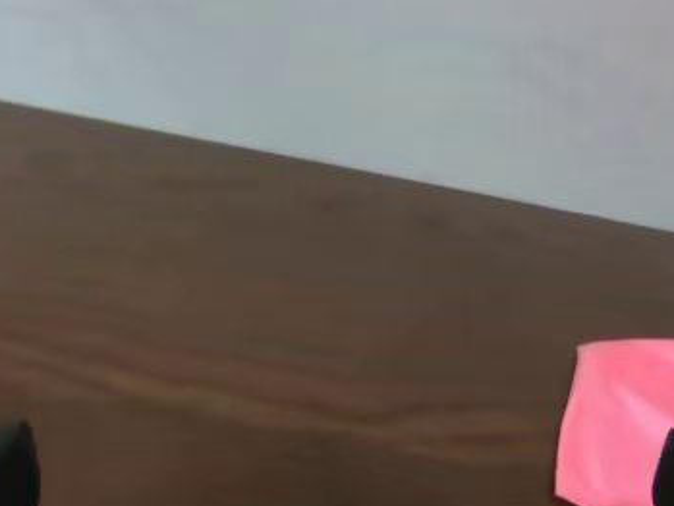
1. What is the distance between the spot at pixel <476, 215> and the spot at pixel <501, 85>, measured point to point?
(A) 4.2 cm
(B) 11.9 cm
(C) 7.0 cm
B
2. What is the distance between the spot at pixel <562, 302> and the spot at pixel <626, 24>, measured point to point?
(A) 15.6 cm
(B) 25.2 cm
B
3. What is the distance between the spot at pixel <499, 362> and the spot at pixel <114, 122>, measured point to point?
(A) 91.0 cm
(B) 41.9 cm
B
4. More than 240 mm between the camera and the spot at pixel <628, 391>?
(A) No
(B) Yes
B
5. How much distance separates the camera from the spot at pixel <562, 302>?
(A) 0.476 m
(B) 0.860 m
A
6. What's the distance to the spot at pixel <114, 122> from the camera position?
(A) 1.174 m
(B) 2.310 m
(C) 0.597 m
C
